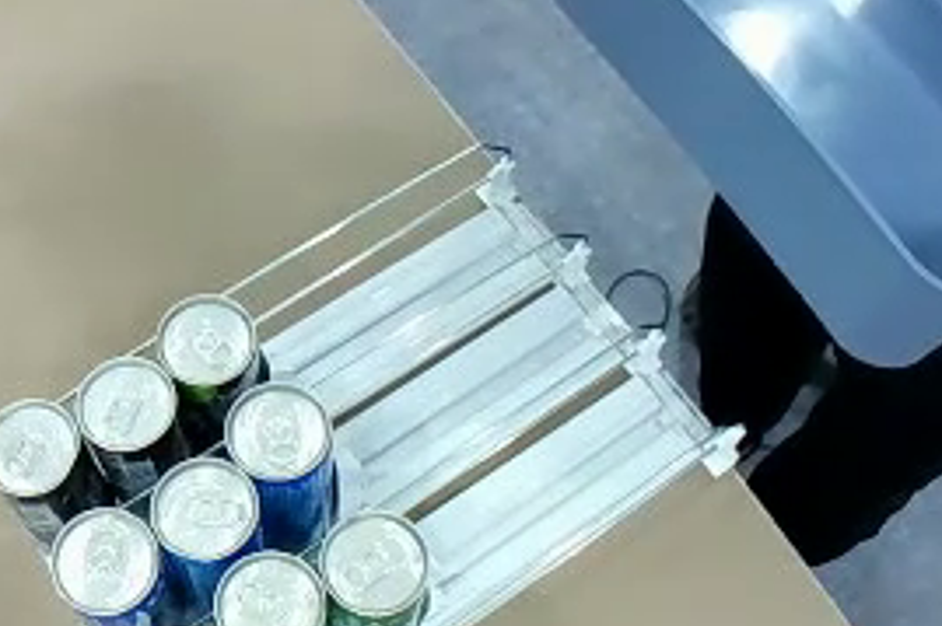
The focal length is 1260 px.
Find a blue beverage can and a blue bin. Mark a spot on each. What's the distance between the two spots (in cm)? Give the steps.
Blue beverage can: at (103, 554), depth ≈ 57.5 cm
Blue bin: at (880, 54), depth ≈ 58.6 cm
Difference across the image ≈ 45.5 cm
Depth difference = 58.6 − 57.5 = 1.1 cm
Distance = √(difference across the image² + depth difference²) = √(45.5² + 1.1²) = 45.5 cm
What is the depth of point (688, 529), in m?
0.74
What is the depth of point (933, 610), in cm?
170.9
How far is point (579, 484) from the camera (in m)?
0.75
